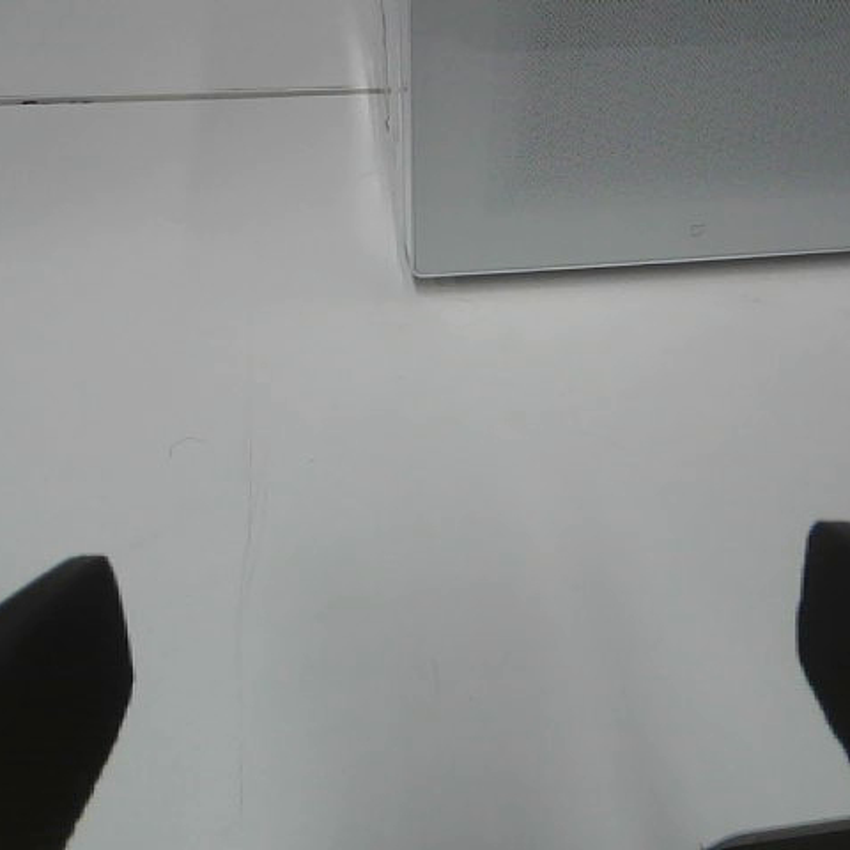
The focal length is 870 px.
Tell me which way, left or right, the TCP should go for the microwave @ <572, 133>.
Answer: right
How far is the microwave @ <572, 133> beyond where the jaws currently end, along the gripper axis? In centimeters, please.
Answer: approx. 39.3 cm
